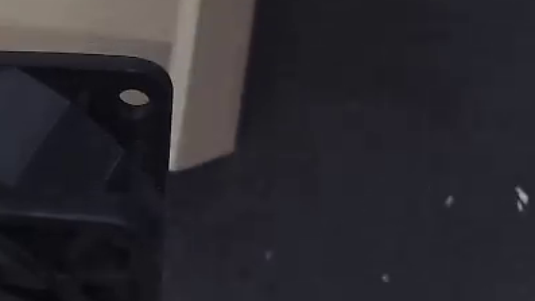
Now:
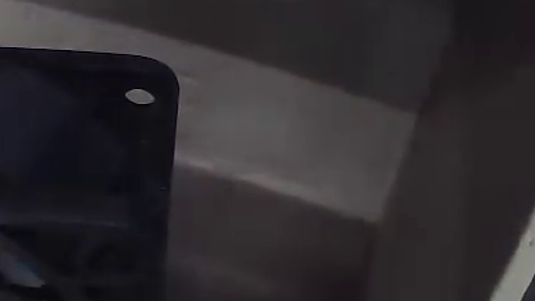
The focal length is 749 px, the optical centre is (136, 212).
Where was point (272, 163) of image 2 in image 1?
[157, 31]
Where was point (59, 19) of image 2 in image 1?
out of view
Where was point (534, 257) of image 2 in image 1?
out of view
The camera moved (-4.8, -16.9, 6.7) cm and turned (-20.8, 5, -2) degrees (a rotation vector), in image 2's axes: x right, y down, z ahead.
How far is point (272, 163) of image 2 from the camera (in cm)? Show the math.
In image 1: (157, 31)
Lens distortion: small
With the camera's turn undone = (157, 31) rotated by (20.8, -5, 2) degrees = (102, -301)
Disparity in y = -301 - 163 = -464 px
Pixels from centre = -301 - 212 = -513 px
Depth = (focal length · move down - pixels from centre · move ahead) / disparity = (749 · (-16.9) - (-513) · 6.7) / (-464) = (-12658.1 - (-3437.1)) / (-464) = -9221 / (-464) = 19.9 cm
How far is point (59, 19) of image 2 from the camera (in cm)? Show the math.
In image 1: out of view, so can't triangulate
Depth ≈ 19.2 cm
